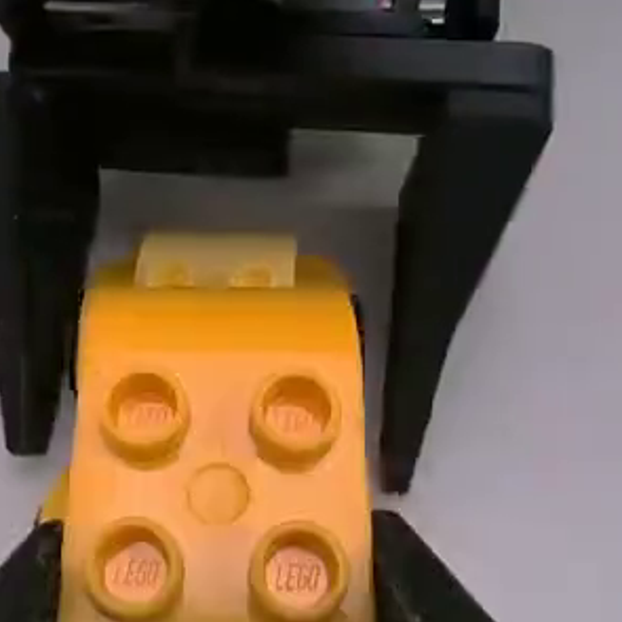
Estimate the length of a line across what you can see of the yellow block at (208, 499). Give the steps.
Real span ≈ 3.1 cm
Opposite edges: (68, 499), (367, 499)
Apparent span = 367 - 68 = 299 px
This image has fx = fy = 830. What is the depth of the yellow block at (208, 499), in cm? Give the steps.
Depth = focal length * real span / apparent span = 830 * 3.1 / 299 = 8.6 cm
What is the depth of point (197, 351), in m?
0.094
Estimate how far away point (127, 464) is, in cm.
8.7
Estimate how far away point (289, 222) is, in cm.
22.0
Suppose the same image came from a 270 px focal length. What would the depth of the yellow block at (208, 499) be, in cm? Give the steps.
Depth = focal length * real span / apparent span = 270 * 3.1 / 299 = 2.8 cm
